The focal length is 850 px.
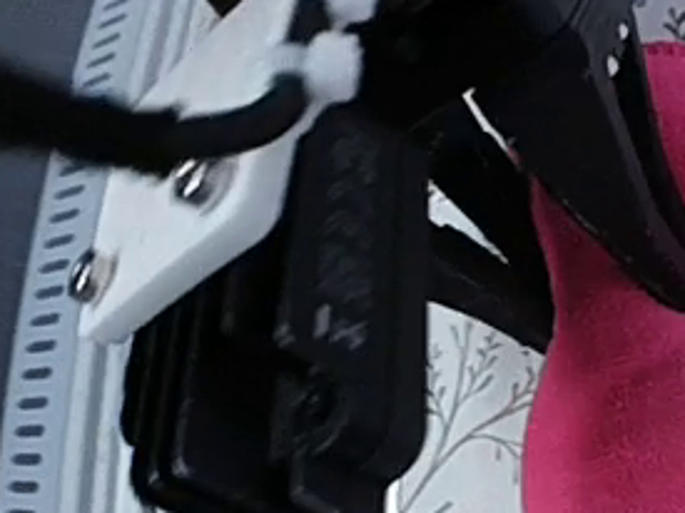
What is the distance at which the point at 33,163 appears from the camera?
373 millimetres

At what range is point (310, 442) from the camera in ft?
0.26

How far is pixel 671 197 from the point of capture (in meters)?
0.16

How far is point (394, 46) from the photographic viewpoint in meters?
0.14

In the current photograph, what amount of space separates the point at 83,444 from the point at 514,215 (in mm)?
188

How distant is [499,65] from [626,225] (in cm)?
4.0

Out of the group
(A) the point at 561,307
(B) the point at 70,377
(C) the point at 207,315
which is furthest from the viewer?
(B) the point at 70,377

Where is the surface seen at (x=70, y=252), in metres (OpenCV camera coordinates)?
(-0.110, -0.003, 0.334)

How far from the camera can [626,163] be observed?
13.9 cm

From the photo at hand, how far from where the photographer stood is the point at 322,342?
3.09 inches

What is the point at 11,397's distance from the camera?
0.32 metres

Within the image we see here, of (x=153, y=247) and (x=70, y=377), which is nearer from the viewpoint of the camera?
(x=153, y=247)

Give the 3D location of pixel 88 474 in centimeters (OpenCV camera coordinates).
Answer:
(-9.3, 7.5, 28.9)

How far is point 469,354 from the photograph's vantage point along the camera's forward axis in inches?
9.33

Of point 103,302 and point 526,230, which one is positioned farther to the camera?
point 526,230

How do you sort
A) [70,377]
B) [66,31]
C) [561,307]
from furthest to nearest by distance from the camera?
[66,31], [70,377], [561,307]

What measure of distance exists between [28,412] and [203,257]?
0.860 ft

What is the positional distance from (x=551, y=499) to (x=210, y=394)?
0.10m

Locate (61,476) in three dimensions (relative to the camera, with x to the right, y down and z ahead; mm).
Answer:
(-105, 78, 295)

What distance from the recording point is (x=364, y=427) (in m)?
0.08

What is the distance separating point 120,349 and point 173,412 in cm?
22.8

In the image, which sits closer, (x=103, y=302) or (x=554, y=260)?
(x=103, y=302)

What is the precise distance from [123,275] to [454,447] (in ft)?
0.50
